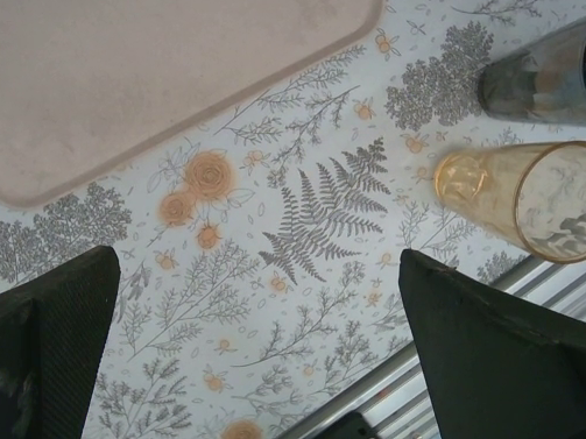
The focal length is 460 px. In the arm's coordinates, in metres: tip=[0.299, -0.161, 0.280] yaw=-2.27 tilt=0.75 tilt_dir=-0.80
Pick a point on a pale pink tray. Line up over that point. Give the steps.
Pale pink tray: at (66, 42)
Spot straight below the gripper: (233, 185)
Gap right in the image ~ -0.140 m
Gap up in the image ~ 0.124 m
Image right, in the arm's axes = (cos(yaw), sin(yaw)) = (cos(-2.27), sin(-2.27)) = (-0.644, -0.765)
Image up, in the arm's axes = (-sin(yaw), cos(yaw)) = (0.765, -0.644)
Move = gap right * image right + gap up * image up = -0.140 * (-0.644, -0.765) + 0.124 * (0.765, -0.644) = (0.185, 0.027) m
Goal = tip + move = (0.299, -0.161) + (0.185, 0.027) = (0.484, -0.134) m
Distance to move = sqrt(0.185**2 + 0.027**2) = 0.187 m
Lined up before moving (within 0.02 m)? 0.187 >= 0.02, so no
